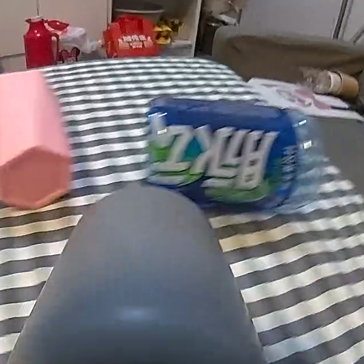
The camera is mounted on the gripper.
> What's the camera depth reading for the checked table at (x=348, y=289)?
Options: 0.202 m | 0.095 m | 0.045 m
0.202 m
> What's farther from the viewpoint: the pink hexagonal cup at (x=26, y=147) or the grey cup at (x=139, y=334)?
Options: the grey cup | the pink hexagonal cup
the pink hexagonal cup
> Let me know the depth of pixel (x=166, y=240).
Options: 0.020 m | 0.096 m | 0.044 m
0.096 m
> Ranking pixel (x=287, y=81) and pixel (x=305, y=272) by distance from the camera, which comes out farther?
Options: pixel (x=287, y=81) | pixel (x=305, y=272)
pixel (x=287, y=81)
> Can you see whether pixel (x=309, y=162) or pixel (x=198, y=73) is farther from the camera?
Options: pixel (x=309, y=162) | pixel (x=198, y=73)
pixel (x=198, y=73)
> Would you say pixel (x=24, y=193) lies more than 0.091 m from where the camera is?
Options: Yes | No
Yes
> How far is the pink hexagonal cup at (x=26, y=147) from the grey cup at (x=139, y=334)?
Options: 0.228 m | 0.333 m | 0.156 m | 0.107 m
0.156 m
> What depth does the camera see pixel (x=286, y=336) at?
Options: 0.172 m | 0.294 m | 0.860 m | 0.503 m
0.172 m
